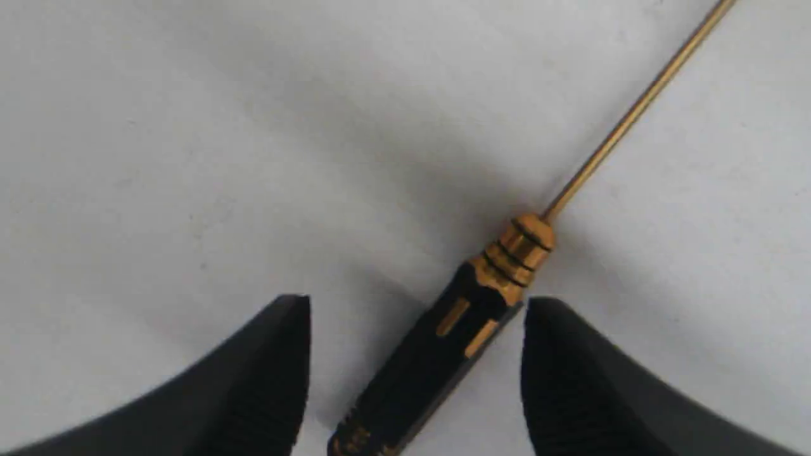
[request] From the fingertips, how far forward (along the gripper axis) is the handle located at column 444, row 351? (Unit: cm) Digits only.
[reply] 1.7
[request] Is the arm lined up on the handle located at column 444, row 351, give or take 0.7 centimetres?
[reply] No.
